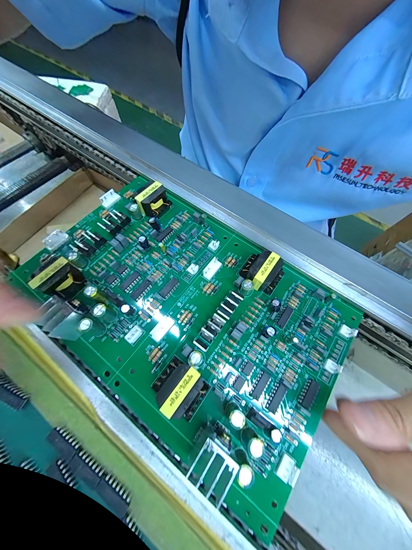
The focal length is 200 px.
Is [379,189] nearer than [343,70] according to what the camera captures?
No

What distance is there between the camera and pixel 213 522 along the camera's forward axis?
0.110 meters

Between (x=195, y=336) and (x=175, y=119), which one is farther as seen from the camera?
(x=175, y=119)

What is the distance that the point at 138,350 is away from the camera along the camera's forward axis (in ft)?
0.495

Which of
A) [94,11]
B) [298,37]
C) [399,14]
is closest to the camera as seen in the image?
[399,14]

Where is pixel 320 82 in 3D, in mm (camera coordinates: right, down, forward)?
(74, -124, 126)

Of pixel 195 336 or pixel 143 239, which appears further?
pixel 143 239

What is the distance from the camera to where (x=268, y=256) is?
0.164m

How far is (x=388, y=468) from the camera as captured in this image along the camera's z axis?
0.337ft

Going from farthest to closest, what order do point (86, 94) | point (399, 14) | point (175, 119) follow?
point (175, 119) > point (86, 94) > point (399, 14)

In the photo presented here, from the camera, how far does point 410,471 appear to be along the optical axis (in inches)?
3.75

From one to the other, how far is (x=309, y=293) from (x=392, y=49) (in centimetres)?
15.6

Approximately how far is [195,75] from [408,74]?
157mm

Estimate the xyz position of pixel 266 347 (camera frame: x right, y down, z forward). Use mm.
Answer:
(47, 56, 153)

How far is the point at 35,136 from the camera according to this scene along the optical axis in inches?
13.82

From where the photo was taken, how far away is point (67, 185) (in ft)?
1.062

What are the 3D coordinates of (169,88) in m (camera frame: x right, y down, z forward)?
(-0.286, -1.469, 1.550)

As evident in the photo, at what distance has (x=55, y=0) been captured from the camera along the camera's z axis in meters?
0.150

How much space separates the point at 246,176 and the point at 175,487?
26.0 centimetres

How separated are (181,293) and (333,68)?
0.182 m

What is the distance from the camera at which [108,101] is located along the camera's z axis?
31.70 inches

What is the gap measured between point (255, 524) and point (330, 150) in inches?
10.69

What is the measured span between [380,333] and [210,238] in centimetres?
17.0
